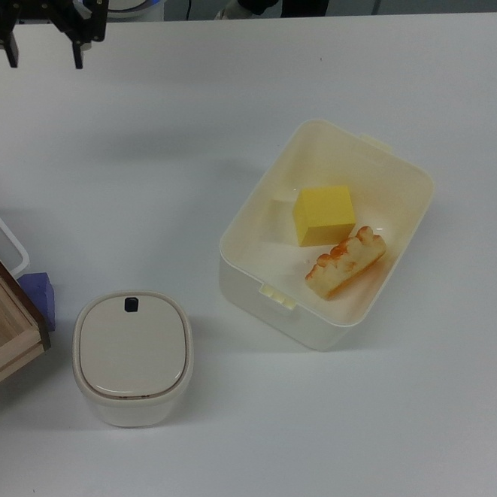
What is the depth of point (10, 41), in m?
0.66
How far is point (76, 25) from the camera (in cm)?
63.4
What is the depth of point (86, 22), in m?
0.65
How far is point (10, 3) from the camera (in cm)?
59.2
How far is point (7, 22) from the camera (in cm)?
61.6
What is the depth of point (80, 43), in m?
0.65
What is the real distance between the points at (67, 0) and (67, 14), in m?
0.03
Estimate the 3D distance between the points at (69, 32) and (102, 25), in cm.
3.4
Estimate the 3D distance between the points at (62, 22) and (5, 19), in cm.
5.2
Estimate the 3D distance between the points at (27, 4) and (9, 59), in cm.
8.5
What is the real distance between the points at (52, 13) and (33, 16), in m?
0.03
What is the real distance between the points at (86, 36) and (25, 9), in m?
0.07
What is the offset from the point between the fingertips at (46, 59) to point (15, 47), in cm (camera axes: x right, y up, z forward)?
-3.1, 0.9, -0.8
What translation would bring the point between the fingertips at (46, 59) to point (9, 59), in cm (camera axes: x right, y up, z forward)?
-3.5, -0.6, -1.5
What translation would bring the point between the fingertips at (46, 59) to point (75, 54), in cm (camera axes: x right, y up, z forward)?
3.3, -0.3, -2.4
